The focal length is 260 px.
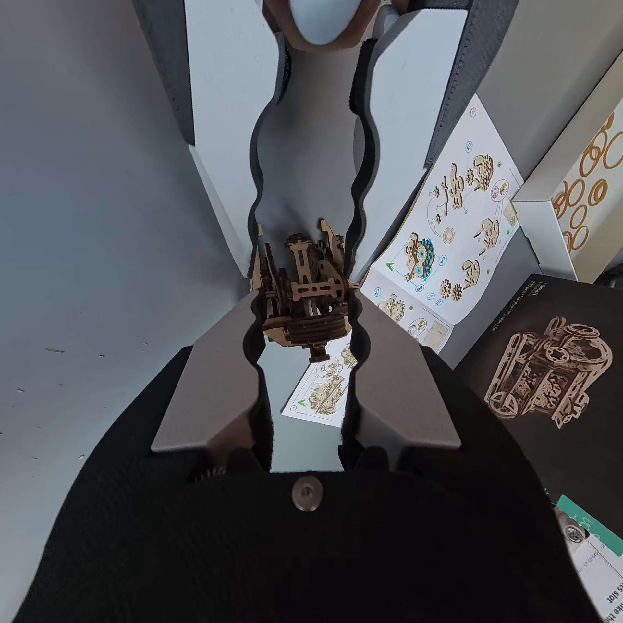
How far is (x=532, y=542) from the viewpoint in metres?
0.047

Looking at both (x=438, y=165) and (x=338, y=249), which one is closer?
(x=338, y=249)

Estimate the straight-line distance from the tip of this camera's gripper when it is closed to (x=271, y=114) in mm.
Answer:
105

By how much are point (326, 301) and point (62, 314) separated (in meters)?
0.150

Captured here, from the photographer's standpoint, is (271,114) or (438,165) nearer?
(271,114)

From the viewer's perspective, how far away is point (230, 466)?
0.058 m

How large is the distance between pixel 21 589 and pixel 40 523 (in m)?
0.064

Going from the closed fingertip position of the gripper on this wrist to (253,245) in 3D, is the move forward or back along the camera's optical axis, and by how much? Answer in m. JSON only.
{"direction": "back", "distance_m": 0.036}

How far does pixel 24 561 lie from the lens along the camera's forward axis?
0.189m

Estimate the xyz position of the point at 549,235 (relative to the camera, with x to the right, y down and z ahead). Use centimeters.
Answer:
(23.8, -7.6, 26.2)

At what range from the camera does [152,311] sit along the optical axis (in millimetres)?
165

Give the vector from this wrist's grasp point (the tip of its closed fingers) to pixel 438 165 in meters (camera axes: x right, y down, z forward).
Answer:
(0.102, -0.102, 0.054)

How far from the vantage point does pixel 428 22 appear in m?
0.072

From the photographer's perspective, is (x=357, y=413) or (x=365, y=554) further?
(x=357, y=413)

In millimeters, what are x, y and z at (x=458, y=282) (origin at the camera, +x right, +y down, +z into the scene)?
(145, -28, 257)

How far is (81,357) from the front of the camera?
0.159m

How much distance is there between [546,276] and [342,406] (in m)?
0.277

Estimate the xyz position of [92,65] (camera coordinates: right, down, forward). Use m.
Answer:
(-0.100, -0.113, 0.120)

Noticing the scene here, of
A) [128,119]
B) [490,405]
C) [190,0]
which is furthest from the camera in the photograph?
[490,405]

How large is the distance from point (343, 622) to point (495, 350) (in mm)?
332

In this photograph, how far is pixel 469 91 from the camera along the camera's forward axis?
0.084m

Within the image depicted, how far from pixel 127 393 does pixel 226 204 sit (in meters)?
0.152

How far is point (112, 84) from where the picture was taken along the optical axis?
0.408 ft

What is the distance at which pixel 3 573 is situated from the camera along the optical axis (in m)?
0.185

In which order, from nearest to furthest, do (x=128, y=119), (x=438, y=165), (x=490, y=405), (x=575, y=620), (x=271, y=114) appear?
(x=575, y=620), (x=128, y=119), (x=271, y=114), (x=438, y=165), (x=490, y=405)

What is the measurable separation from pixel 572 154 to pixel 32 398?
17.62 inches

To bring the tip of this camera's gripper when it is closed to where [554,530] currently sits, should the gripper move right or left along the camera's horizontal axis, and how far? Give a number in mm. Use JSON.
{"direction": "right", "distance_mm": 47}
